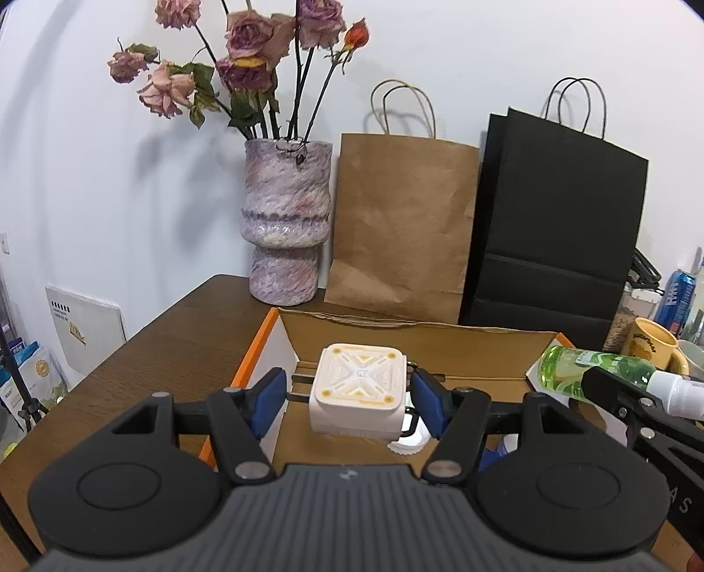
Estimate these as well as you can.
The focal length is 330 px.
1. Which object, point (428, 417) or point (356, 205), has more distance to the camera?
Point (356, 205) lies farther out.
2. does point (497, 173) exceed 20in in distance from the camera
No
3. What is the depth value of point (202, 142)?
Looks like 20.5in.
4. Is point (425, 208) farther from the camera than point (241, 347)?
Yes
